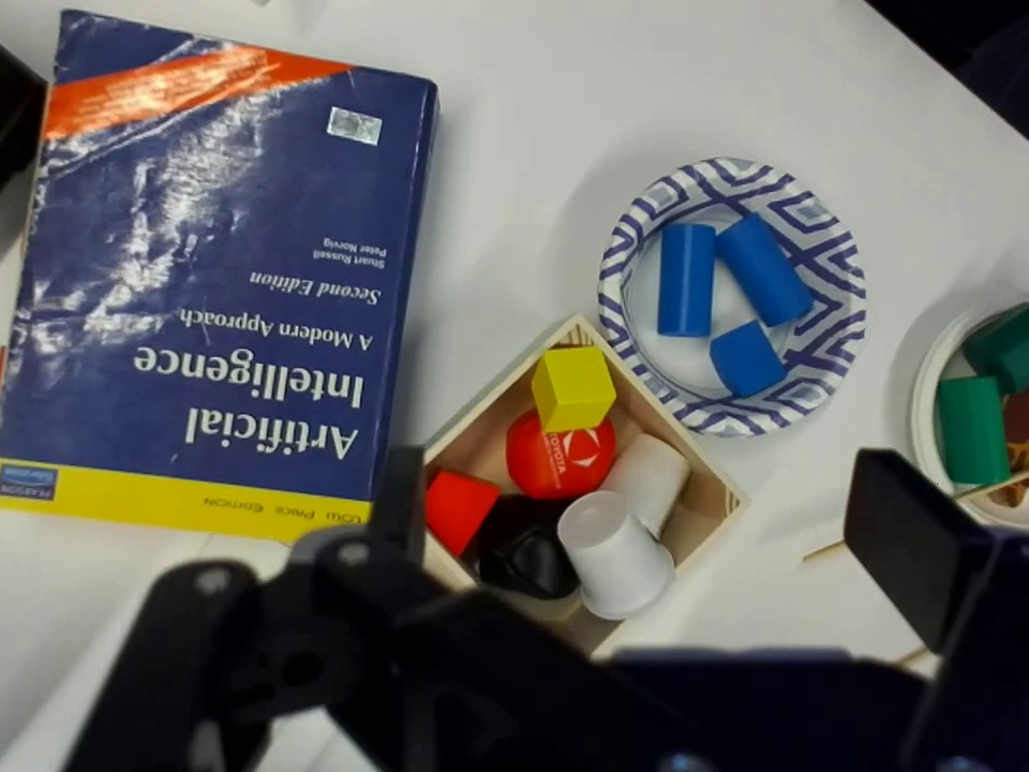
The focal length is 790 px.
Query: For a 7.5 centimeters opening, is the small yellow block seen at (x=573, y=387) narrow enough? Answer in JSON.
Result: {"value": true}
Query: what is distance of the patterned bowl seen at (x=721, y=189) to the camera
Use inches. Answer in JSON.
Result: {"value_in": 17.3}
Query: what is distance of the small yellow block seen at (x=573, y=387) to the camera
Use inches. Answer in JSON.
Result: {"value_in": 15.1}
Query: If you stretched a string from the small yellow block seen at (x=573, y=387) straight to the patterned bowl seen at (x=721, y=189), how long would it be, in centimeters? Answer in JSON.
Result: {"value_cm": 15.3}
